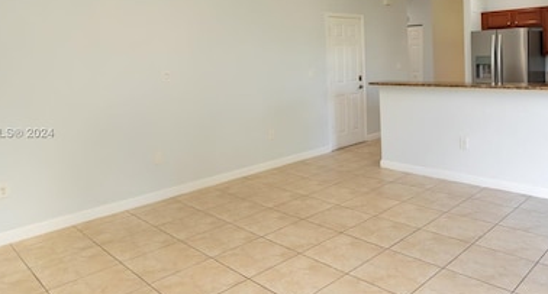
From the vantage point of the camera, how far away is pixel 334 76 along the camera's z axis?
6375 millimetres

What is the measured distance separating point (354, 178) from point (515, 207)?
5.72ft

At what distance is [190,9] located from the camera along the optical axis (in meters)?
4.83

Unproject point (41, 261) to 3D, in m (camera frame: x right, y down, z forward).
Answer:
(-1.64, 0.82, 3.53)

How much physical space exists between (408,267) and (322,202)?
5.01 ft

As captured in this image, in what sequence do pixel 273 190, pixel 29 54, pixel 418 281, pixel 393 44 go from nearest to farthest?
pixel 418 281 < pixel 29 54 < pixel 273 190 < pixel 393 44

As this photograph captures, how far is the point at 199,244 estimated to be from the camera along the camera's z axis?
3546mm

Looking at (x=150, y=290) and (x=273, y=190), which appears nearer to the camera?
(x=150, y=290)

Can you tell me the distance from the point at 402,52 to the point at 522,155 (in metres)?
3.74

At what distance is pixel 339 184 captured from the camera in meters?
4.79

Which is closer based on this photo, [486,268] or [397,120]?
[486,268]

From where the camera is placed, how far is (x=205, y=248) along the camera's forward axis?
3.45m

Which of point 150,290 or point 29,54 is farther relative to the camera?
point 29,54

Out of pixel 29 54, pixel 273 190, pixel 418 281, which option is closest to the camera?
pixel 418 281

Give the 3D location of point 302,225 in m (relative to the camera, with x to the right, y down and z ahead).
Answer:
(0.24, 0.64, 3.73)

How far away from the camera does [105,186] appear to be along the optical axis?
175 inches

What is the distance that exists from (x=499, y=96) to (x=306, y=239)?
92.4 inches

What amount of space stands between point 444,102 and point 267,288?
2906 mm

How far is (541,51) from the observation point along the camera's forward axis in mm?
6085

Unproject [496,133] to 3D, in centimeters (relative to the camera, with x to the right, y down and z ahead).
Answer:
(218, -13, 419)

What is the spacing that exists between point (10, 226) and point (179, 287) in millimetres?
1884

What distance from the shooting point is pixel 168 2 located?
15.3ft

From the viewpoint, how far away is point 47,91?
405 centimetres
